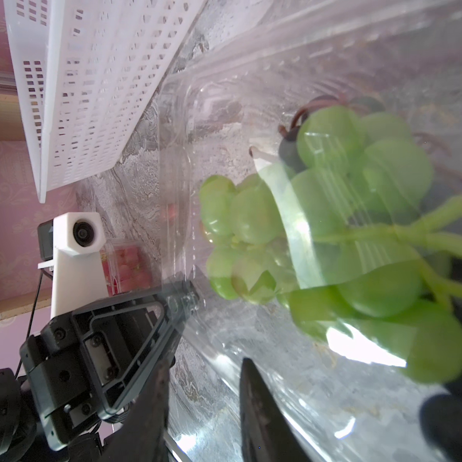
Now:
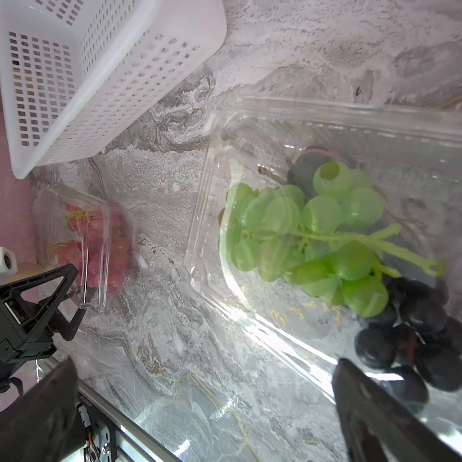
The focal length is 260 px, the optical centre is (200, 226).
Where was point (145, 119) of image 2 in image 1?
[149, 115]
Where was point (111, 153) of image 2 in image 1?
[127, 161]
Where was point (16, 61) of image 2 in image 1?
[32, 88]
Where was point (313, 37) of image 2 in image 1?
out of view
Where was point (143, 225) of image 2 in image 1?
[162, 235]
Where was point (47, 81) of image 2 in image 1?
hidden
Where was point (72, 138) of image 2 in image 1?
[75, 152]
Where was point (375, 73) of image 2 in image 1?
out of view
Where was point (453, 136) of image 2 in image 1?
out of view
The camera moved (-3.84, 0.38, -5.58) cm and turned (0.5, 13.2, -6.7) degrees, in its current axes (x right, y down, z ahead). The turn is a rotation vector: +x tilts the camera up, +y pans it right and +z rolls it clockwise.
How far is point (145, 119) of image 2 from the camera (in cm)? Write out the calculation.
Same point in image 1: (149, 115)
Lens distortion: small, but non-square pixels can throw off triangulation
Depth by eye: about 32.3 cm
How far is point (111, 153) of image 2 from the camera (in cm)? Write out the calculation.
Same point in image 1: (127, 161)
Lens distortion: small
Without the rotation = (127, 161) rotated by (-0.5, -13.2, 6.7) degrees = (66, 145)
Shift in x = 66 - 111 = -45 px
Pixels from centre = 66 - 200 = -134 px
Depth = (focal length * move right - pixels from centre * move ahead) / shift = (260 * (-3.84) - (-134) * (-5.58)) / (-45) = (-998.4 - 747.72) / (-45) = -1746.12 / (-45) = 38.8 cm
